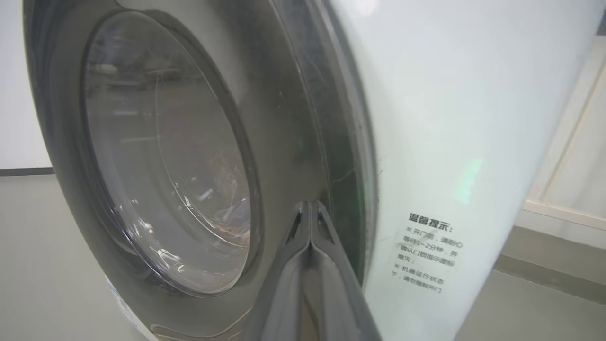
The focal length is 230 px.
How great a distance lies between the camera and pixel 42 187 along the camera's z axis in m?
0.98

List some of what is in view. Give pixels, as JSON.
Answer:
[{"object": "notice sticker", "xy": [425, 253]}]

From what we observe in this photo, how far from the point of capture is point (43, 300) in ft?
1.66
